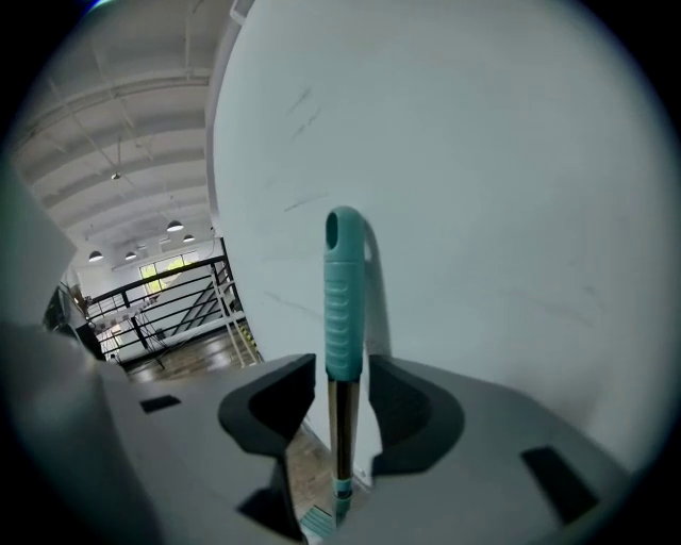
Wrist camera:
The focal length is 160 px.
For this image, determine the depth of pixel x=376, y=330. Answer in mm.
Roughly 98 mm.
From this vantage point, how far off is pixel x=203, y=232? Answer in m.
Roughly 3.877 m.
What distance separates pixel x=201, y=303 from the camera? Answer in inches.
Roughly 88.5 in.
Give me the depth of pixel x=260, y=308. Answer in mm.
Roughly 413 mm.
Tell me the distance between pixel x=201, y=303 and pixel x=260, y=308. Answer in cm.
Roughly 290.5 cm.
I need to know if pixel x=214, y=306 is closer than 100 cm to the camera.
No.
